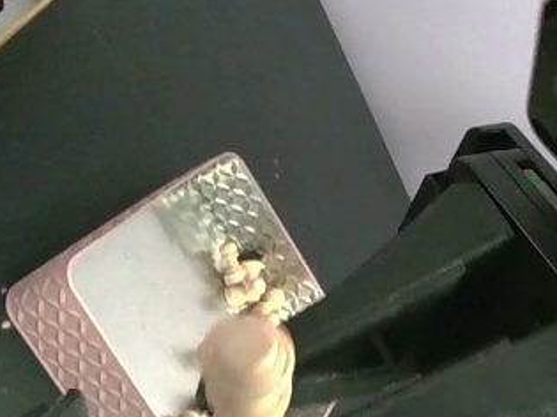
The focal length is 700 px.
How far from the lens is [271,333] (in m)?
0.114

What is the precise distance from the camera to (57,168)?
1.335 feet

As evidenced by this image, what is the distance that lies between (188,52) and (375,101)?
0.324 meters

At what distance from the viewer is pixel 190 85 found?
0.533 metres

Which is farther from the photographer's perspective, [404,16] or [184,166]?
[404,16]

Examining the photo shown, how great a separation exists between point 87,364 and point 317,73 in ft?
1.441

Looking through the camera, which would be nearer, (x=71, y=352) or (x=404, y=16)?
(x=71, y=352)

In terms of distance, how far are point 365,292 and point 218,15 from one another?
48.7cm

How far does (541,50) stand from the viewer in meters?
0.132

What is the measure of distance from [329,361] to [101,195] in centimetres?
28.9

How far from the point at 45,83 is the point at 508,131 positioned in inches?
12.48

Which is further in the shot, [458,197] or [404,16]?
[404,16]

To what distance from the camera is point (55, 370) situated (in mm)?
351

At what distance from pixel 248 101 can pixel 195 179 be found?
0.448ft

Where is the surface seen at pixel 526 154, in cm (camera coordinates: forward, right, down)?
(17.7, 6.5, -1.4)

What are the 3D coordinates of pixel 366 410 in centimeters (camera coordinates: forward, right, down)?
(13.6, 1.8, 4.0)

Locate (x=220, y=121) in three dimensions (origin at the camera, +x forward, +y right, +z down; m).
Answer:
(0.544, -0.044, -0.068)

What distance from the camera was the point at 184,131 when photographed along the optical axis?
0.507m

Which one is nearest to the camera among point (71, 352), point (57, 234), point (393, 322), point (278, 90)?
point (393, 322)

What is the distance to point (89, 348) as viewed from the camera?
13.13 inches

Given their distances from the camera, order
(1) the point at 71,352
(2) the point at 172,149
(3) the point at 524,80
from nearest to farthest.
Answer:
(1) the point at 71,352 → (2) the point at 172,149 → (3) the point at 524,80

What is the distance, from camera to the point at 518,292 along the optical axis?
16.2cm

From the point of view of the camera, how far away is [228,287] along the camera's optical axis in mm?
468
